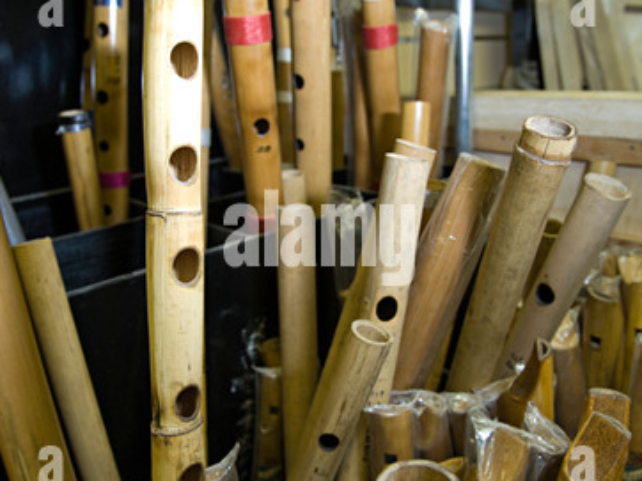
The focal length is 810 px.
For the log: distance between the red marking band @ (249, 29) and pixel (431, 71)? A rough figure will do.
19 centimeters
For the log: distance between the bamboo flute @ (297, 309) and pixel (151, 118)? A rough figure will do.
22 centimeters
For the log: distance between pixel (20, 288) and the bamboo stalk @ (511, 249)? A rough figure will do.
31 centimeters
When you look at this photo, can you tell me which of the two, pixel (431, 71) or the red marking band @ (249, 29), is positioned farther away from the camera that took it?
pixel (431, 71)
the depth at the bamboo flute @ (297, 309)? A rough figure will do.
57 centimeters
What's the depth to the bamboo stalk @ (511, 249)? A rough figure will do.
50 centimeters
Quick one: depth of pixel (155, 39)? A rough figure will do.
38 centimeters
From this vantage point, how far off is pixel (20, 288)? A rough figure will do.
50 centimeters
